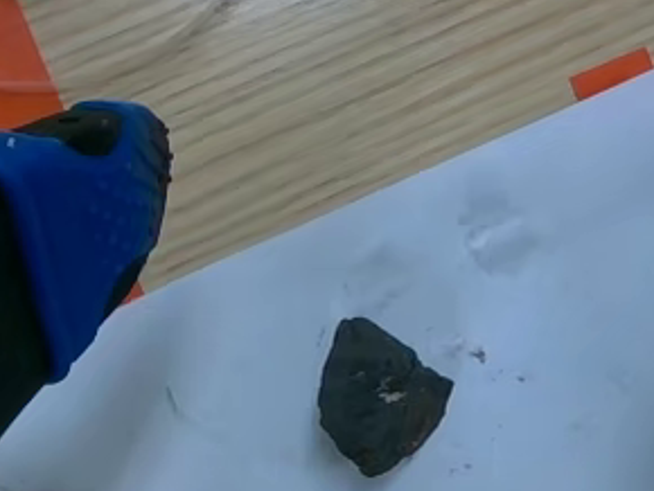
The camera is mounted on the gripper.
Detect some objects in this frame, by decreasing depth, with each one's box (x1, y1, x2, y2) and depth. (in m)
orange tape: [571, 47, 654, 99]; 0.192 m
black rock: [318, 318, 453, 477]; 0.162 m

